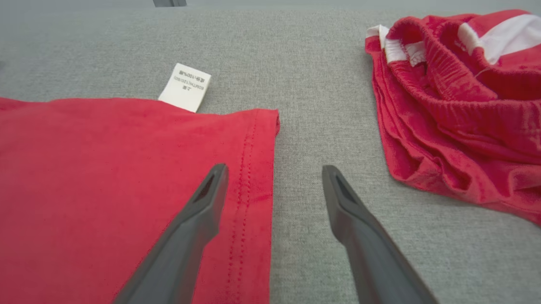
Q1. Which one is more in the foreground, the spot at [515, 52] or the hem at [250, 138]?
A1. hem at [250, 138]

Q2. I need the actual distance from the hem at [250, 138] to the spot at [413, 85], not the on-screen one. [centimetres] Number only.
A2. 11.3

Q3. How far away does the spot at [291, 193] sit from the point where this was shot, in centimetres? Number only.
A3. 13.6

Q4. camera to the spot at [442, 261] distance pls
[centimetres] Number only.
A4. 11.9

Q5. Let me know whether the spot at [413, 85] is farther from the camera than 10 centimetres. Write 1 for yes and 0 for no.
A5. 1

